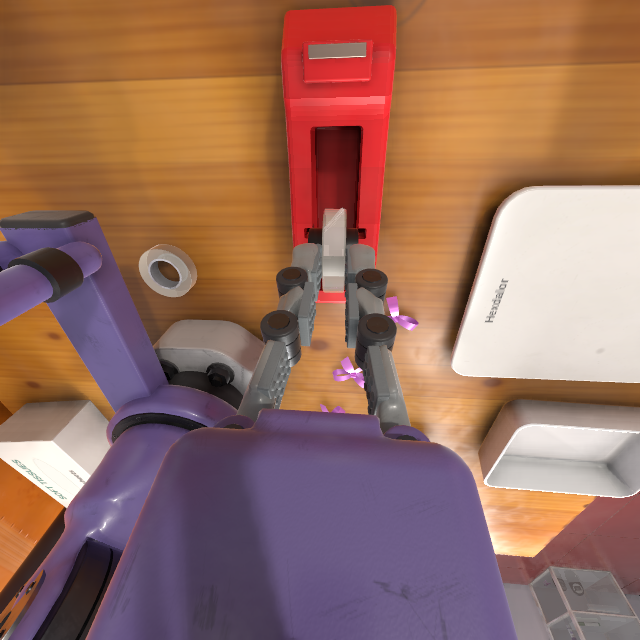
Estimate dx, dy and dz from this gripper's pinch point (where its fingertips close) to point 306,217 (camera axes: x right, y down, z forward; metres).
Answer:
(-0.014, -0.044, 0.048)

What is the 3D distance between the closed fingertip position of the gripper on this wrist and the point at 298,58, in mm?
109

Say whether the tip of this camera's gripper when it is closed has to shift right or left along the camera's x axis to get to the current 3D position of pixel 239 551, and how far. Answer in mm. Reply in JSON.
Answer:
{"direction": "left", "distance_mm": 18}

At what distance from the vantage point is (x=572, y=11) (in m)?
0.155

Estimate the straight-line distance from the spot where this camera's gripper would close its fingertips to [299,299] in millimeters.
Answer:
28

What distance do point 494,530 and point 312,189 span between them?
61.8 centimetres

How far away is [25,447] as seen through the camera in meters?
0.337

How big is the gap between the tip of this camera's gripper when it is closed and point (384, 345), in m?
0.049

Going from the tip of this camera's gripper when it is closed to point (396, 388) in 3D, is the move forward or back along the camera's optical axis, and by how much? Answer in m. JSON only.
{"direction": "back", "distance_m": 0.049}

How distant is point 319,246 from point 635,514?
2423mm

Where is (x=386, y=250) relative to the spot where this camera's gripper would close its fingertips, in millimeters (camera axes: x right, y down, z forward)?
(49, -38, 106)

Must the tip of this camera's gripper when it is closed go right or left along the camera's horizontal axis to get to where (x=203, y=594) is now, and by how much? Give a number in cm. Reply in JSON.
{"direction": "left", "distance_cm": 2.3}

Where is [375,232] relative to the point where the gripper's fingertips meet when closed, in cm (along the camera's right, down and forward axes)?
(2.9, -3.5, 4.9)

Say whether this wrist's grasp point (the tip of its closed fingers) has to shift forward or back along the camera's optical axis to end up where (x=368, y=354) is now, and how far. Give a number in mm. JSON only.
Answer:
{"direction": "back", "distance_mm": 39}

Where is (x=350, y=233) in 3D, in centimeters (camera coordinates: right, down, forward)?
(1.5, -4.3, 14.3)

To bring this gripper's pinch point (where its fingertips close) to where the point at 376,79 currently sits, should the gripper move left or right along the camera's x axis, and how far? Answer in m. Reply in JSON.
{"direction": "right", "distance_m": 0.022}

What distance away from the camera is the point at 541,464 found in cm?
36.2

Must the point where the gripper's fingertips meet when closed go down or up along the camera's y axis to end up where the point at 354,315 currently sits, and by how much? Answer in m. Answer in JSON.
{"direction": "down", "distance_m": 0.018}

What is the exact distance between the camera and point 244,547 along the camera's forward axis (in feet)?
0.149

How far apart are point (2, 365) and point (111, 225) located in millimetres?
274
